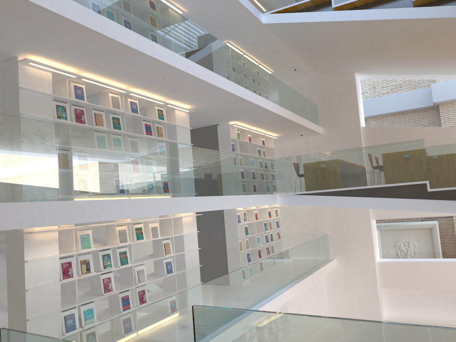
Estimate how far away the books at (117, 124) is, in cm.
613.5
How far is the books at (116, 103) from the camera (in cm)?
617.0
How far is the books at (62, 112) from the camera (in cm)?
525.2
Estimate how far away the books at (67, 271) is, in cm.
505.9
